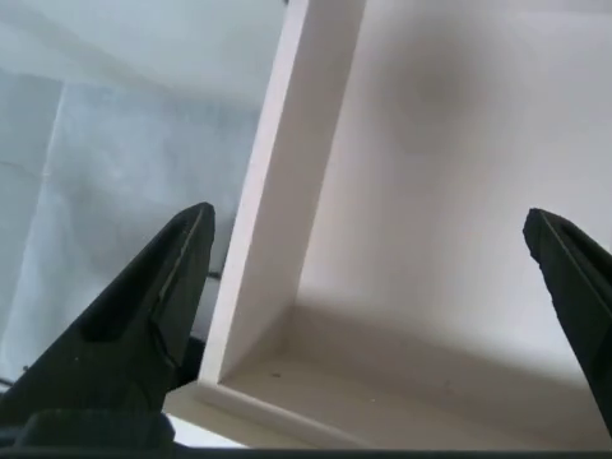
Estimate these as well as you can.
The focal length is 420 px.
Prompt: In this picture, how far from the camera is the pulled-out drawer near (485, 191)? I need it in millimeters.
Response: 419 millimeters

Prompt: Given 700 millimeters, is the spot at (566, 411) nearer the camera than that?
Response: Yes

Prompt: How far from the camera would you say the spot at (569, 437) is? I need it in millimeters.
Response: 371 millimeters

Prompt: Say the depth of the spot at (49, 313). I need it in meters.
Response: 1.098 meters

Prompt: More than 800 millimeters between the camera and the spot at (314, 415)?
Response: No

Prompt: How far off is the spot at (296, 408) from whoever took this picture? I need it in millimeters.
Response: 336 millimeters

